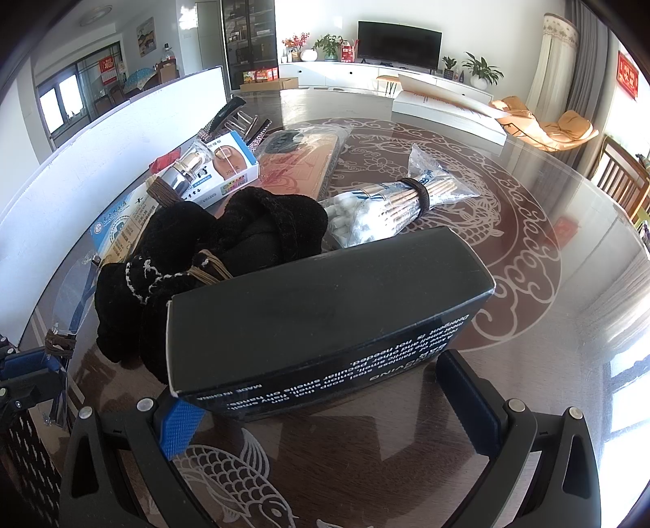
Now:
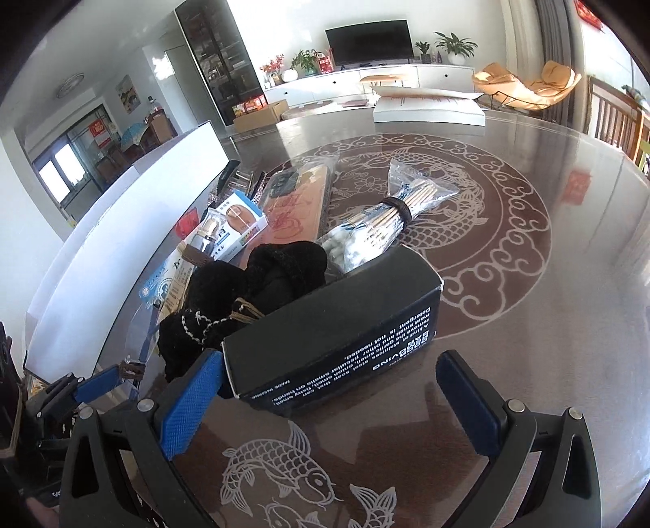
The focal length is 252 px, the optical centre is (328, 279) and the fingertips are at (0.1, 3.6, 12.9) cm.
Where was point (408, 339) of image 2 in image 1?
[425, 349]
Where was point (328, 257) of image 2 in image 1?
[329, 225]
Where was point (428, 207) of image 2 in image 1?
[446, 202]
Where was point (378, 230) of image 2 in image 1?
[395, 208]
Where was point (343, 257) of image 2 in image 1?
[349, 229]
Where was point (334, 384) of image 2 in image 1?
[317, 393]
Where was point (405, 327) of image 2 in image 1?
[434, 334]
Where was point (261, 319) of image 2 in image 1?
[228, 282]
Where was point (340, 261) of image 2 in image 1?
[343, 233]
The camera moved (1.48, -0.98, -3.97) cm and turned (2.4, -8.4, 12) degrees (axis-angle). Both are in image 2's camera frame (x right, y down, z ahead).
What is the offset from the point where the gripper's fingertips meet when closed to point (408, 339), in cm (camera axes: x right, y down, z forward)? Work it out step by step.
In image 1: (425, 349)
Lens distortion: small
With the camera's turn undone = (425, 349) rotated by (-2.4, 8.4, -12) degrees = (487, 338)
Shift in x = 487 - 408 = 79 px
Pixels from centre = 487 - 328 = 159 px
Depth = (focal length × move right - pixels from centre × move ahead) / shift = (252 × 1.48 - 159 × (-3.97)) / 79 = (372.96 - (-631.23)) / 79 = 1004.19 / 79 = 12.7 cm
Right of the camera ≈ 4.3 cm
Down from the camera ≈ 3.2 cm
Offset = (right, down, depth) - fingertips = (4.3, 3.2, 12.7) - (0.1, 3.6, 12.9) = (4.2, -0.4, -0.2) cm
Between the fingers? maybe
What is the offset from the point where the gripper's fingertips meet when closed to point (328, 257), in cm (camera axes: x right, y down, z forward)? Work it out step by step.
In image 1: (329, 225)
Lens distortion: small
With the camera's turn undone = (329, 225) rotated by (-2.4, 8.4, -12) degrees = (356, 233)
Shift in x = 356 - 328 = 28 px
Pixels from centre = 356 - 328 = 28 px
Depth = (focal length × move right - pixels from centre × move ahead) / shift = (252 × 1.48 - 28 × (-3.97)) / 28 = (372.96 - (-111.16)) / 28 = 484.12 / 28 = 17.3 cm
Right of the camera = (x - centre x) × depth / focal length = (328 - 328) × 17.3 / 252 = 0.0 cm
Down from the camera = (y - centre y) × depth / focal length = (257 - 279) × 17.3 / 252 = -1.5 cm
Offset = (right, down, depth) - fingertips = (0.0, -1.5, 17.3) - (0.1, 3.6, 12.9) = (-0.1, -5.1, 4.4) cm
Between the fingers? no
